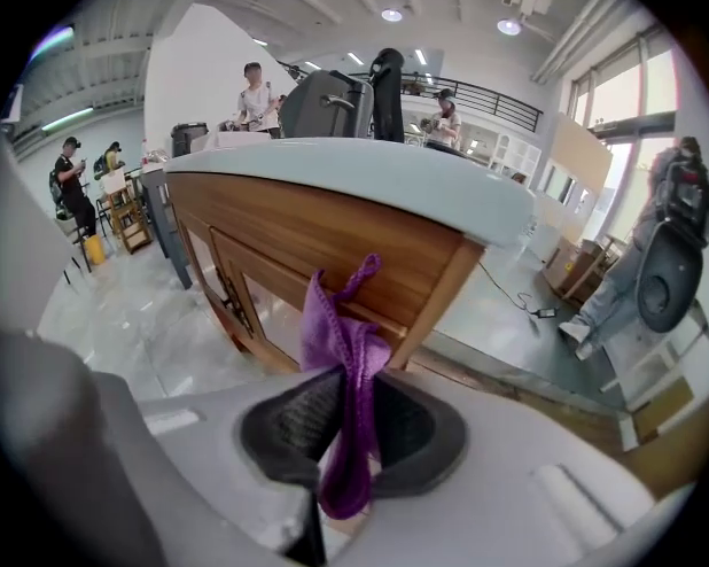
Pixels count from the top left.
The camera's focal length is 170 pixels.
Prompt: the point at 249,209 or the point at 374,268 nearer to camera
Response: The point at 374,268.

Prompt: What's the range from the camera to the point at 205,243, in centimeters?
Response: 26.2 cm.

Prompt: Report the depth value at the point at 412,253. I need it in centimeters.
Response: 9.3 cm.

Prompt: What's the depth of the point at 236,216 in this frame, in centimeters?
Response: 16.1 cm.

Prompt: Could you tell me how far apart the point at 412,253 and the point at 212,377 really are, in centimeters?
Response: 96.8 cm.

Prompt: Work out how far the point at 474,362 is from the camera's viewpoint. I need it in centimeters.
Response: 60.8 cm.

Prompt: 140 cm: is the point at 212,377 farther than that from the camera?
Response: No.

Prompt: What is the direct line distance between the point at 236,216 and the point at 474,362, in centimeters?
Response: 87.2 cm.

